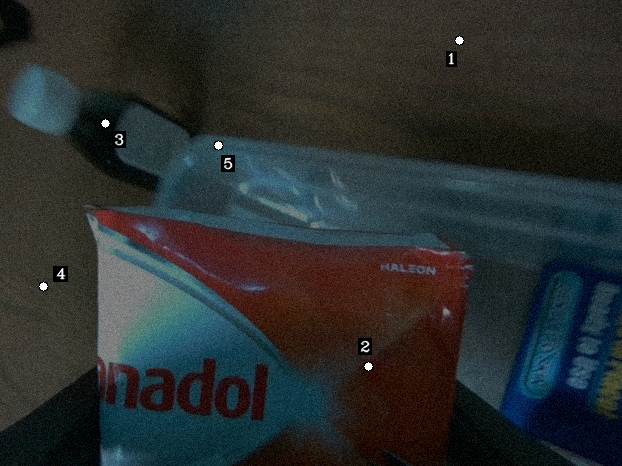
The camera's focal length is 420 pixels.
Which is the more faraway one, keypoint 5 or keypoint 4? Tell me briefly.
Keypoint 4, I'd say.

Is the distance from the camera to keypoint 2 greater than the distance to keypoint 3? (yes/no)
no

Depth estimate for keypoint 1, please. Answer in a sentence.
Keypoint 1 sits about 22.8 cm away.

